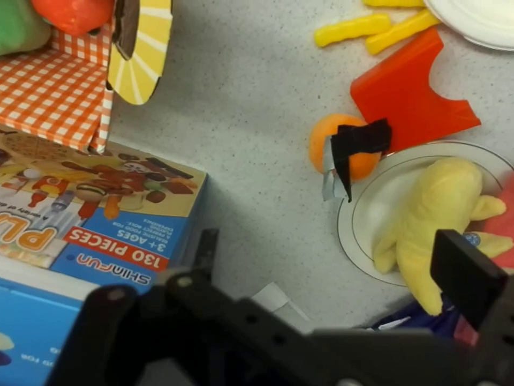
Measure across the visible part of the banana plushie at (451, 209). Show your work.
True size ~ 10.5 cm
Opposite edges: (406, 281), (478, 168)
Size in the image = sqrt((478 - 406)**2 + (281 - 168)**2) = 134 px
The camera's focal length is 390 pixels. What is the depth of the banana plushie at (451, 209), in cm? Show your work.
Depth = focal length * true size / size in the image = 390 * 10.5 / 134 = 30.6 cm
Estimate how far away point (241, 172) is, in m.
0.364
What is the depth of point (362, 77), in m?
0.297
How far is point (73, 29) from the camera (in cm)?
25.8
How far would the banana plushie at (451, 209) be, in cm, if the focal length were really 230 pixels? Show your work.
Depth = focal length * true size / size in the image = 230 * 10.5 / 134 = 18.0 cm
